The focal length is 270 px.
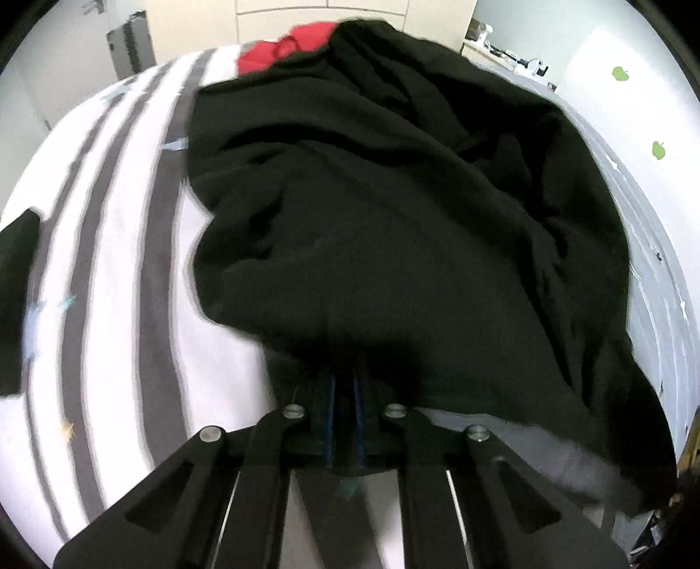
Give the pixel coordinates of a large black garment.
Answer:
[393,218]

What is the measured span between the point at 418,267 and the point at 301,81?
0.212m

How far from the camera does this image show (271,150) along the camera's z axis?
0.631 feet

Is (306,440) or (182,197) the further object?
(182,197)

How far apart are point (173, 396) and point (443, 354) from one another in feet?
0.595

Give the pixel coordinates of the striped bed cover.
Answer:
(109, 285)

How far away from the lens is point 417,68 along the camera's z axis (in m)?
0.185

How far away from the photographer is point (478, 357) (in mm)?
135

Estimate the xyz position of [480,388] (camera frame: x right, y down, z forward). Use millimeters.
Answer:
(81, 59, 133)

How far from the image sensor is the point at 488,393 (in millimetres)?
133

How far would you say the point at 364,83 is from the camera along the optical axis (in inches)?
8.30

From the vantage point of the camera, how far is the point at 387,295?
0.143 metres

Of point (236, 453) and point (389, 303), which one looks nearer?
point (236, 453)

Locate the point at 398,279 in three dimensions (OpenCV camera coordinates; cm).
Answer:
(3.2, -0.4, 14.7)

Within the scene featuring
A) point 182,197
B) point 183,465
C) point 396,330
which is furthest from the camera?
point 182,197

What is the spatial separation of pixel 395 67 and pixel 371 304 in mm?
226

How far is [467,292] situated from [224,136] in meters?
0.230

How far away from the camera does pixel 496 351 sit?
13.5 cm

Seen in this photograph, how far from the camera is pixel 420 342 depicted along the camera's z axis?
0.445ft

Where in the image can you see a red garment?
(288, 44)
